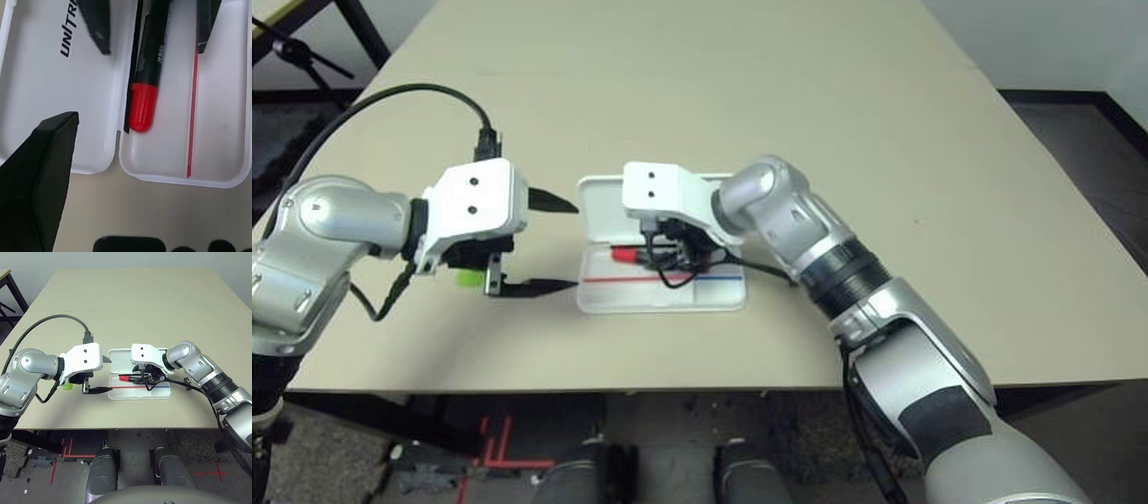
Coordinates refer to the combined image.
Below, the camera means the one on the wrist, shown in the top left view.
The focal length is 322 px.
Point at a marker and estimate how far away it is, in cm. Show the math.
Position in the image: (149, 65)
Opposite edges: (140, 49), (164, 53)
Size in pixels = sqrt((164 - 140)^2 + (53 - 49)^2) = 24 px
Real size ≈ 1.8 cm
Distance = focal length * real size / size in pixels = 322 * 1.8 / 24 = 24.2 cm
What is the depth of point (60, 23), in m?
0.21
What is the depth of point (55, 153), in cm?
9.8
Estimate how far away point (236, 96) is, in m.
0.21
